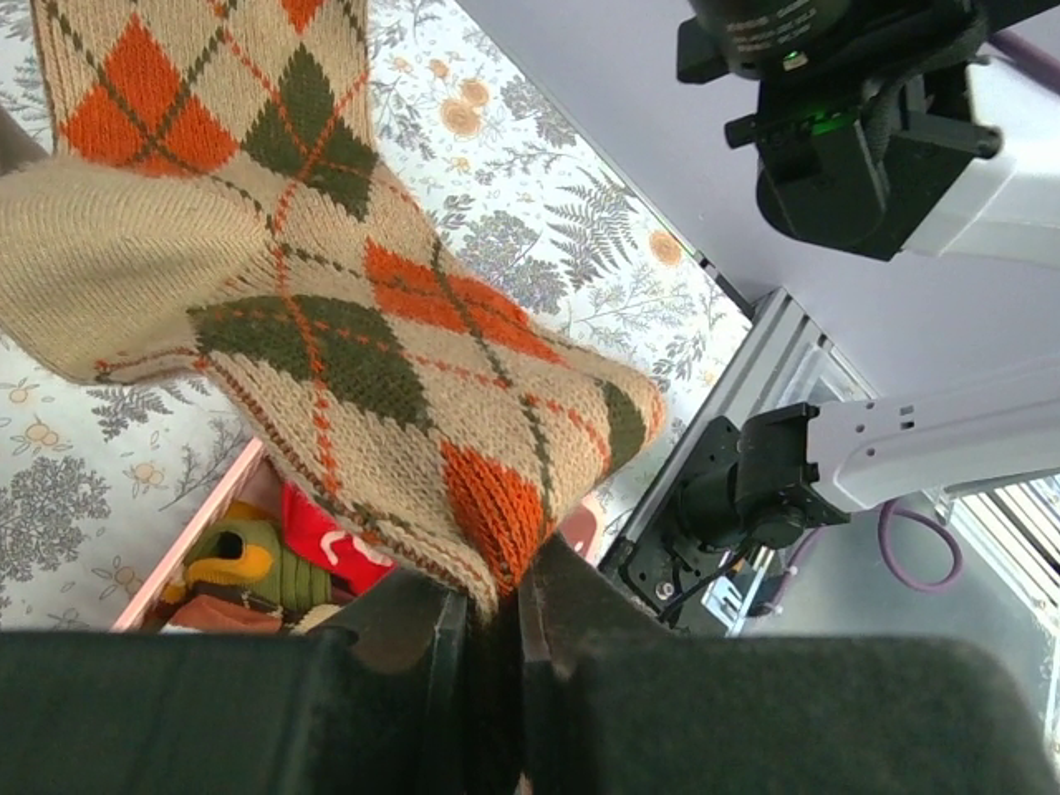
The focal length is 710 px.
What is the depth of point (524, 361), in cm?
12.1
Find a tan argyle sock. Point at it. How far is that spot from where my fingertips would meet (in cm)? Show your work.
Where the fingertips would meet: at (499, 495), depth ≈ 14.9 cm
Tan argyle sock: at (216, 244), depth ≈ 12.8 cm
Forward = object depth - fingertip depth = 12.8 - 14.9 = -2.1 cm
Right of the fingertips ≈ -5.1 cm
Down from the fingertips ≈ -4.8 cm
Total distance = √(forward² + right² + down²) = √((-2.1)² + (-5.1)² + (-4.8)²) = 7.3 cm
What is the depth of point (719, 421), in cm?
65.8
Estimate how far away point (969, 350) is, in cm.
72.5
